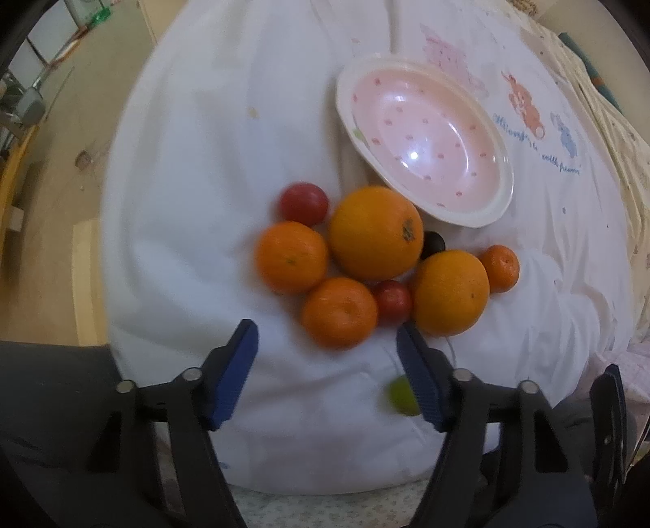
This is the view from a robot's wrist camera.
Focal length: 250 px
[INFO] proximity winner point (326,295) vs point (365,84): Point (326,295).
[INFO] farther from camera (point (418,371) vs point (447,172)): Point (447,172).
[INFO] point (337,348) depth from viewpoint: 14 centimeters.
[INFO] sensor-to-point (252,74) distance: 15 centimeters.
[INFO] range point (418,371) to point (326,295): 7 centimeters.
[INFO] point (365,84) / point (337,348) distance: 23 centimeters.
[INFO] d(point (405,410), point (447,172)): 21 centimeters.
